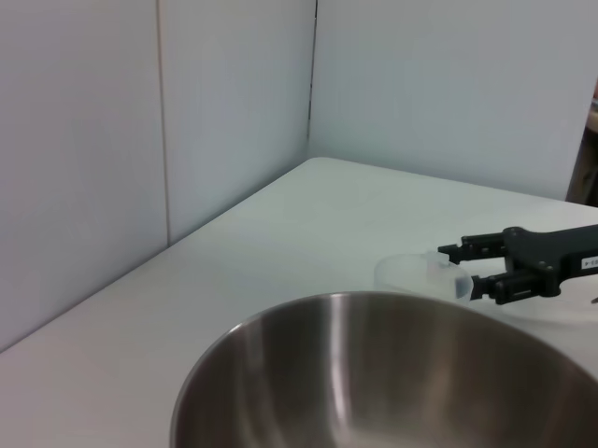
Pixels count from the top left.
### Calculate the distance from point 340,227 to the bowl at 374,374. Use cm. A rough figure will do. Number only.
32

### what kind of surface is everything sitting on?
it's a plain, smooth white surface, like a tabletop.

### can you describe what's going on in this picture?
a big, shiny metal container with a rounded rim fills the bottom of the view. behind it, a black two-pronged gripper reaches in from the right beside a small whitish round object. pale grey panels stand along the back and left.

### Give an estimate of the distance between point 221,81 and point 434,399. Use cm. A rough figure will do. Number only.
43

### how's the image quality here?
it's a bit soft and grainy with fairly dim, even lighting, but the main shapes are easy to make out.

